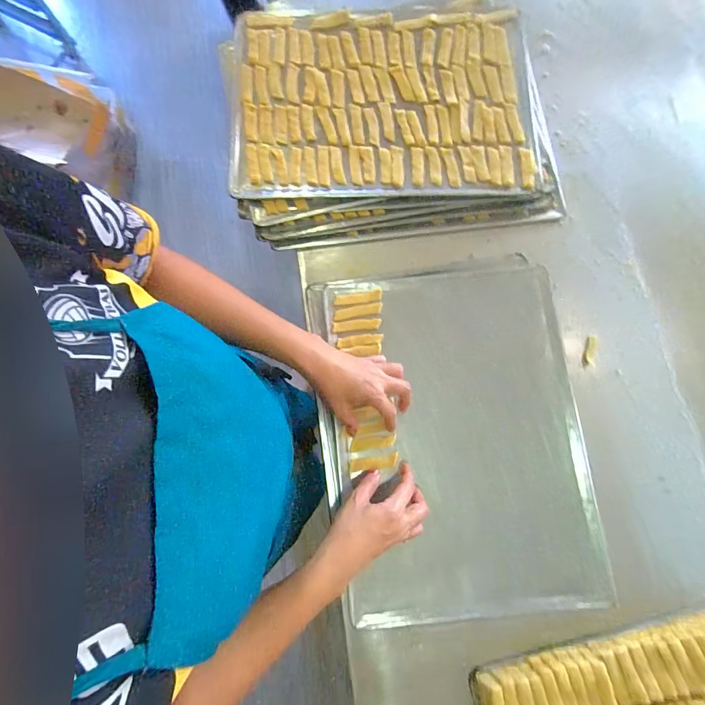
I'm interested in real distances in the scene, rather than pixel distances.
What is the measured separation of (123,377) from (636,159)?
31.04 inches

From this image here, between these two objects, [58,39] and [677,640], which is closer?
[677,640]

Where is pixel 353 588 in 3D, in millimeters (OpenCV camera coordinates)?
(1, 311, 505)

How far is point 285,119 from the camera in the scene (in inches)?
22.86

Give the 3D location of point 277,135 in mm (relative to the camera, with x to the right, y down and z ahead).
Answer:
(-114, -331, 580)

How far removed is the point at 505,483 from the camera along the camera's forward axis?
561 mm

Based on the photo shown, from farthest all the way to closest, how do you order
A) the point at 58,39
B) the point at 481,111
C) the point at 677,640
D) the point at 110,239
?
the point at 58,39 > the point at 481,111 > the point at 677,640 > the point at 110,239

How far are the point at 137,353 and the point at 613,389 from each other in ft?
1.96

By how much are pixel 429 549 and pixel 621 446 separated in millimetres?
308

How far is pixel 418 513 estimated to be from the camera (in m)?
0.46

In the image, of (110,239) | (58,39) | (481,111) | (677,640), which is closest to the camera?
(110,239)

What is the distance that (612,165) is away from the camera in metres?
0.63

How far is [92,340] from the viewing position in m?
0.20

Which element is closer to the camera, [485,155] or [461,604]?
[461,604]

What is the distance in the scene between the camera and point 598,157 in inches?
24.77

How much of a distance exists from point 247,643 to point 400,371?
0.32 metres

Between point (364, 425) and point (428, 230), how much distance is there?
0.31 m

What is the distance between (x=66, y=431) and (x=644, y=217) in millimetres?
773

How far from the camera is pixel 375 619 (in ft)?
1.57

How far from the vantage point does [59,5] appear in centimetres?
180.1

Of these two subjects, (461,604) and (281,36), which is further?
(281,36)

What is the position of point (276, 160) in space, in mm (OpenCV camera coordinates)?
(-114, -286, 567)

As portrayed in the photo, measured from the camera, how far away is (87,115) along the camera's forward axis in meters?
1.28
